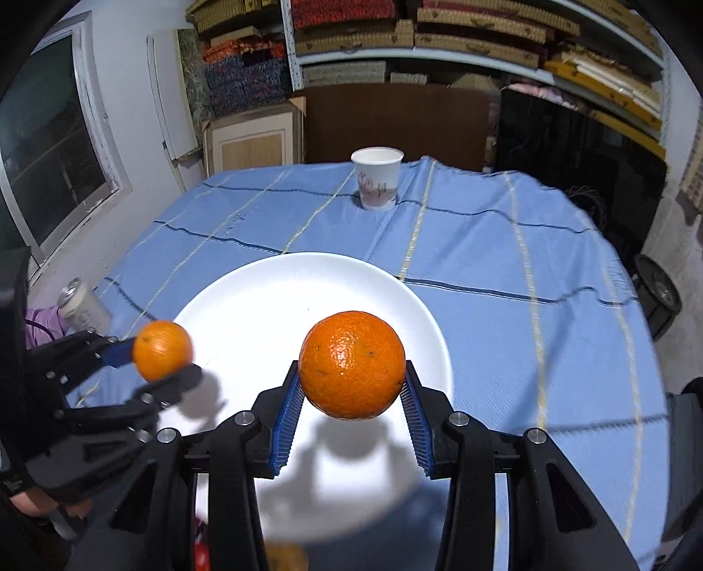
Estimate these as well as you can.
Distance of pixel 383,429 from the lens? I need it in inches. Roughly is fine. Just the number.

7

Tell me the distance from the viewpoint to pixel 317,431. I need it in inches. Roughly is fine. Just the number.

7

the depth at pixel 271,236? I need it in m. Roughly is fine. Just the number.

0.37

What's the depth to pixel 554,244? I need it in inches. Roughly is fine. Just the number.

12

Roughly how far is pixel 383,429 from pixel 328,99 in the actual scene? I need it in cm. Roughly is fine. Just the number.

130

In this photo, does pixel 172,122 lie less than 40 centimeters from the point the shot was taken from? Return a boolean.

false

